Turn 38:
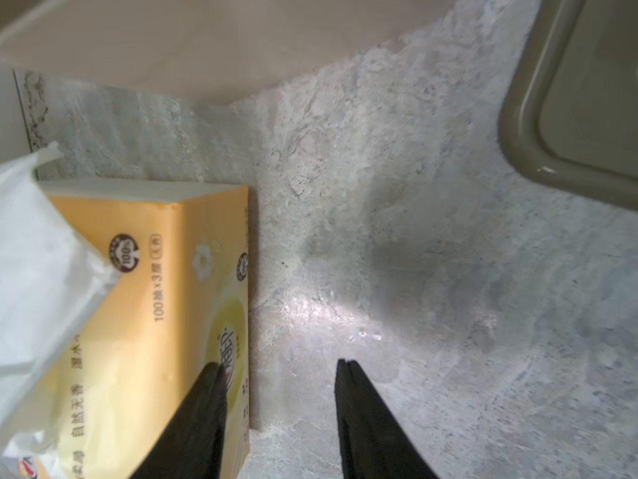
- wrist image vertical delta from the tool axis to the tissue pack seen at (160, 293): Up: 0.020 m
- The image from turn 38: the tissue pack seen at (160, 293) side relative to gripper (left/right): Left
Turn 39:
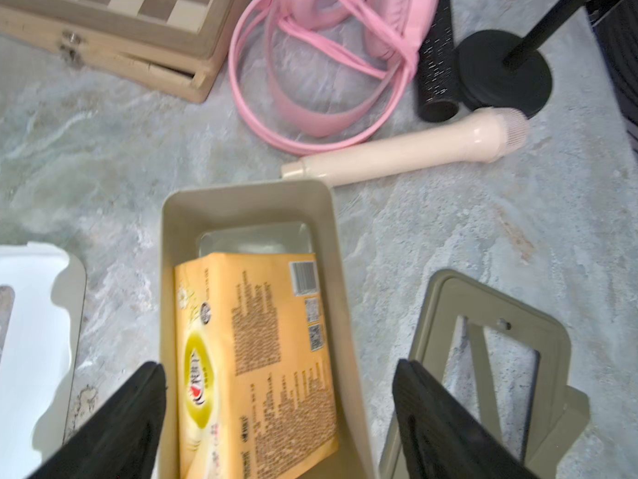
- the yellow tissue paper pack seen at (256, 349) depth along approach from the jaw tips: 0.068 m
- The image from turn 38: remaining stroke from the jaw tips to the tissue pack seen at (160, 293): 0.012 m
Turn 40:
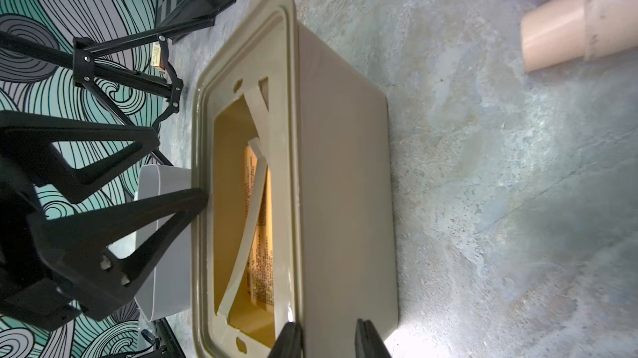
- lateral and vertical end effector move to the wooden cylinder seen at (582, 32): Right: 0.102 m and up: 0.102 m
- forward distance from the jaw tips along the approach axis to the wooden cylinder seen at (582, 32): 0.050 m
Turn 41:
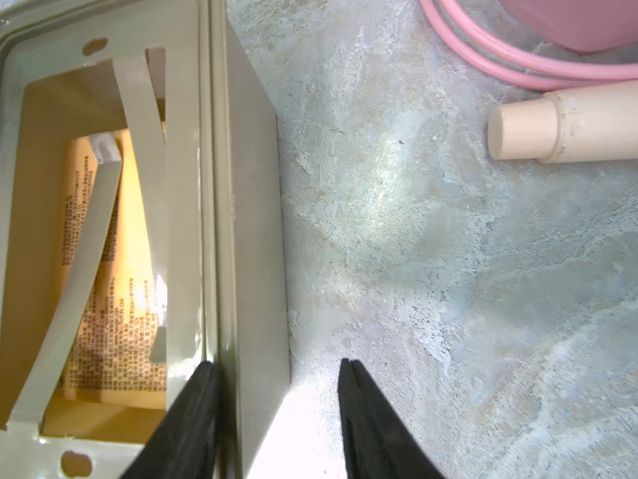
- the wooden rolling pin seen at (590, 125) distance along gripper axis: 0.066 m
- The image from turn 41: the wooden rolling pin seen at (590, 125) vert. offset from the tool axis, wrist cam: Up: 0.057 m
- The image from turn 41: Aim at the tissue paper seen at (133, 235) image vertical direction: Up
